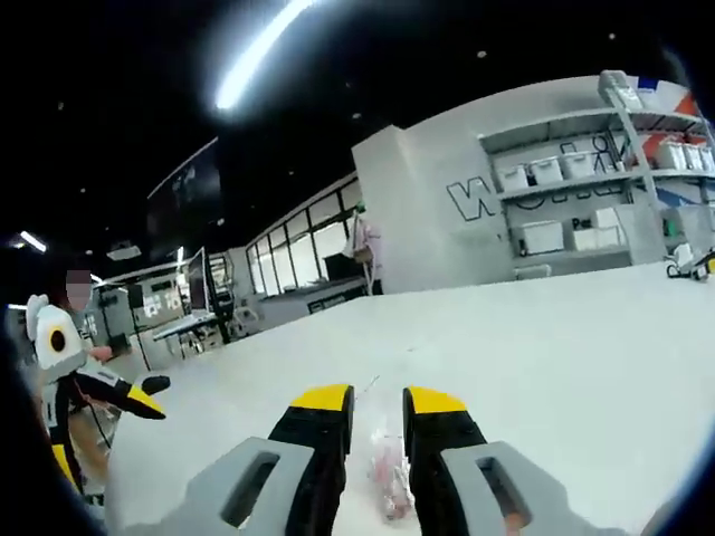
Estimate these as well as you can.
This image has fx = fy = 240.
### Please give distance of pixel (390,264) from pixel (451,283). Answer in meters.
Approximately 0.779 m.

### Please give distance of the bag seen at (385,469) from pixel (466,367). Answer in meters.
Approximately 0.212 m.

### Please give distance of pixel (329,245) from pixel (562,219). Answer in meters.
Approximately 3.739 m.

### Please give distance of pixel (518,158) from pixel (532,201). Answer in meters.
Approximately 0.502 m.

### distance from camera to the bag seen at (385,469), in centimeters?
I'd say 16.5 cm.

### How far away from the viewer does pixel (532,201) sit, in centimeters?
Depth: 196.3 cm.

